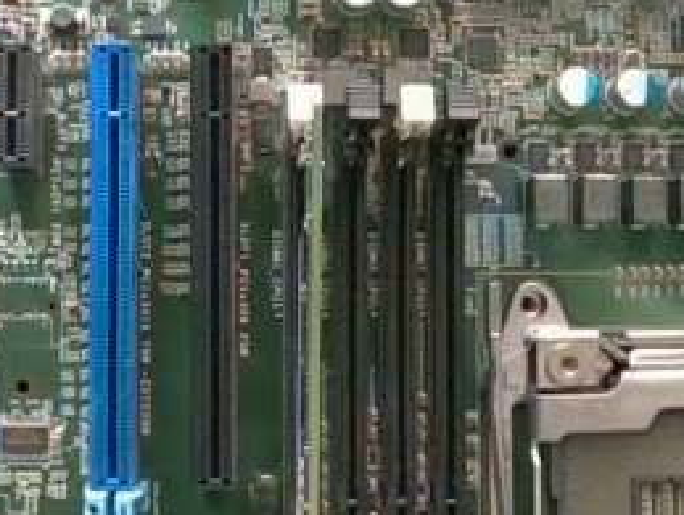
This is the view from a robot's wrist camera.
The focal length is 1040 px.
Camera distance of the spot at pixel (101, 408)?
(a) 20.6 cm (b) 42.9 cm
a
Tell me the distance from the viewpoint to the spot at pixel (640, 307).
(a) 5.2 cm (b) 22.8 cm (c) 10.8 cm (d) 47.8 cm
b
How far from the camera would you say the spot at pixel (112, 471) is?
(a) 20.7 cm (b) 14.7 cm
a
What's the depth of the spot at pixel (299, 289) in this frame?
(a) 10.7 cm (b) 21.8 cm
b
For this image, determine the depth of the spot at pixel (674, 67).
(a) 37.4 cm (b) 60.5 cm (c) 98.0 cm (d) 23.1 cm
d
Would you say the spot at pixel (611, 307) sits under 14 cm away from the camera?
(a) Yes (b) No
b
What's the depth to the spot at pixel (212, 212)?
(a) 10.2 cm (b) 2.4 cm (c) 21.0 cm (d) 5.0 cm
c
